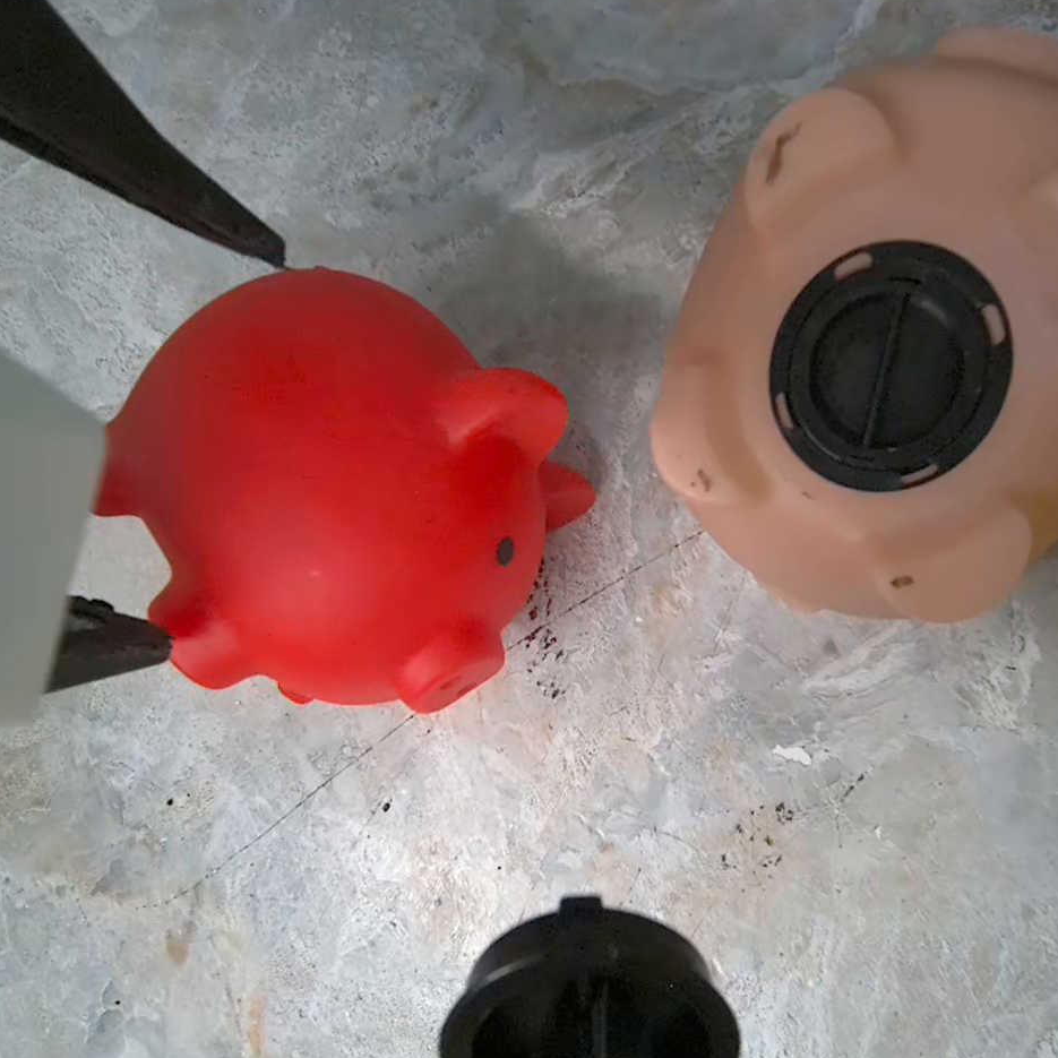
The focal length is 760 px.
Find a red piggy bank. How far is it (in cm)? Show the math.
Pixel: (343, 488)
Opposite edges: (131, 394), (518, 609)
Size in pixels = √((518 - 131)² + (609 - 394)²) = 443 px
Physical size ≈ 10.7 cm
Depth = focal length × physical size / size in pixels = 760 × 10.7 / 443 = 18.4 cm
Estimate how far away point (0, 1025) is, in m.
0.310
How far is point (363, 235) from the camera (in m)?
0.291
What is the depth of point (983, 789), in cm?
22.5
